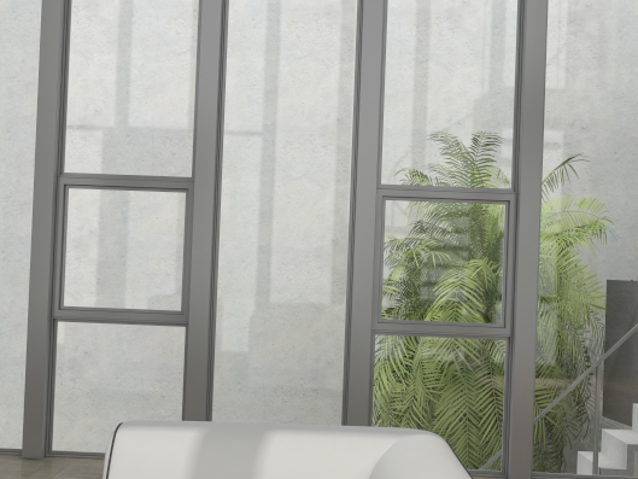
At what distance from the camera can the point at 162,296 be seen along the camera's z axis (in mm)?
6116

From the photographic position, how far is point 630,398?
6.11 meters

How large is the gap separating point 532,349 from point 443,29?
188 cm

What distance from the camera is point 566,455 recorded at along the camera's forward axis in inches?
240

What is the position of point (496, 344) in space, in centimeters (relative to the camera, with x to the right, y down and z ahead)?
(101, 60, 612)

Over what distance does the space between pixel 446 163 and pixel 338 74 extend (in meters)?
0.80

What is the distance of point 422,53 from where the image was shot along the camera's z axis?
20.2 feet

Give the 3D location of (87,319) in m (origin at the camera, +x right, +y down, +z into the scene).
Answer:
(-1.33, 0.46, 6.08)

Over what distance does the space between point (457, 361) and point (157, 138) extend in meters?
2.14

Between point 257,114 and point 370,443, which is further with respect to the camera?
point 257,114

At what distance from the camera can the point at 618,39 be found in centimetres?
615

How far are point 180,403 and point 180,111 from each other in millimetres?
1677

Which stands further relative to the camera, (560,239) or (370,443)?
(560,239)

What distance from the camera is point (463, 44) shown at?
6.15m

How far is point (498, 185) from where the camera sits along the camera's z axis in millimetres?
6131

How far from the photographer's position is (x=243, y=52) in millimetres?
6145

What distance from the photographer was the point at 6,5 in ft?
20.2

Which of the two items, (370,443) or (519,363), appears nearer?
(370,443)

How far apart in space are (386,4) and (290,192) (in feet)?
3.98

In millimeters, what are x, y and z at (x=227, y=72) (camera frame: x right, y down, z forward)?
(-529, -958, 6141)

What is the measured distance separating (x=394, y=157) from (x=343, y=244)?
0.58 metres
